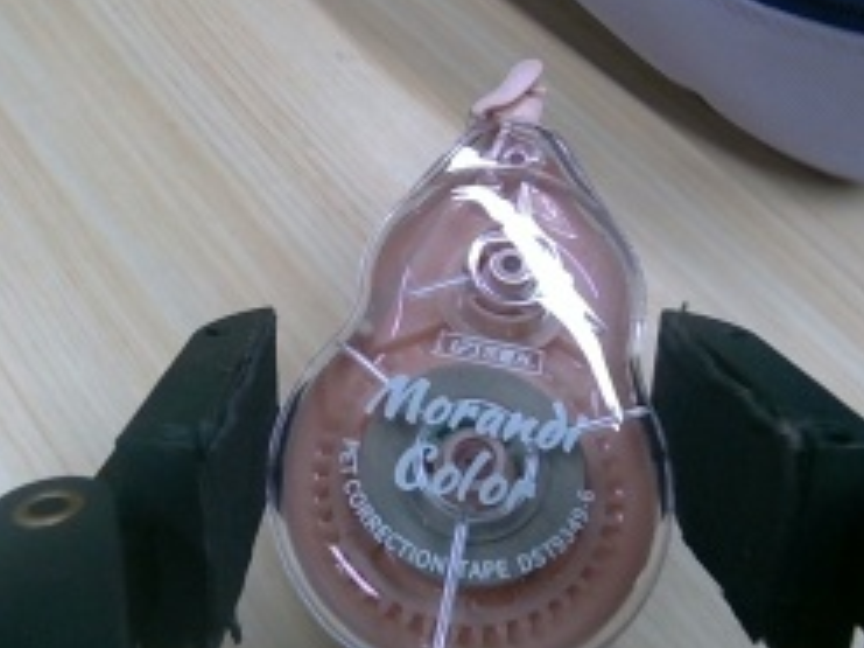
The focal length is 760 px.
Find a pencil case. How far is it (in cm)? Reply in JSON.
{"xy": [851, 15], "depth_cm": 13.0}
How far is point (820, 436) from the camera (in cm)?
6.7
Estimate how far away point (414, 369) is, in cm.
8.4
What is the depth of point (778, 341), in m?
0.150
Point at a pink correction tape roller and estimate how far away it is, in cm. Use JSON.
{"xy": [470, 502], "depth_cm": 7.8}
